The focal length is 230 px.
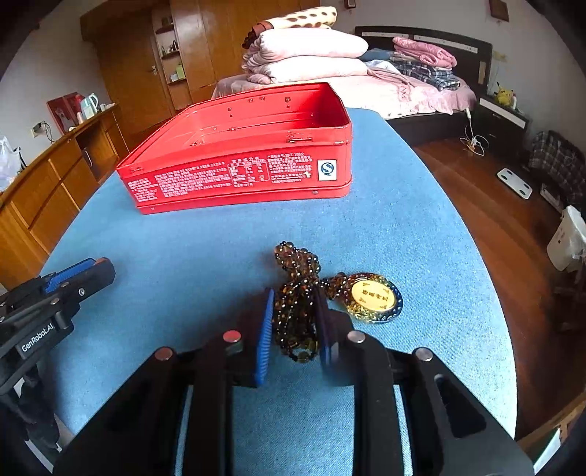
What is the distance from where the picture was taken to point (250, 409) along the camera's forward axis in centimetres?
9.5

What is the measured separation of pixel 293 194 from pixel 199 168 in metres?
0.089

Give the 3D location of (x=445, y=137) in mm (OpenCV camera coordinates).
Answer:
(1208, -820, 1350)

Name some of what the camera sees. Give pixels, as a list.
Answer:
- bunched brown bead necklace (297, 293)
- white bin (568, 238)

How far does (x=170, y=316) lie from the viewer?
13.7 cm

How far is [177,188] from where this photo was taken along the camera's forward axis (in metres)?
0.198

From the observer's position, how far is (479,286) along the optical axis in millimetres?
122

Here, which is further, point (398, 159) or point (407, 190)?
point (398, 159)

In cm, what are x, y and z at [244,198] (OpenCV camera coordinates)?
(-4.6, -3.9, 20.7)

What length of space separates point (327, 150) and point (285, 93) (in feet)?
0.759

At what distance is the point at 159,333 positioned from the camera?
12.8 centimetres

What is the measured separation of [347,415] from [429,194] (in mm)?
205

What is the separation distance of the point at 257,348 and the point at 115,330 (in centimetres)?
15.0

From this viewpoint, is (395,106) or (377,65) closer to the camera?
(395,106)

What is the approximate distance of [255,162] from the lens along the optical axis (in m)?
0.177

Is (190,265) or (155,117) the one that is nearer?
(190,265)

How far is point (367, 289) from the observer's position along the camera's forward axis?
12.4 cm

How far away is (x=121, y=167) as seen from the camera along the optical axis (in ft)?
0.581
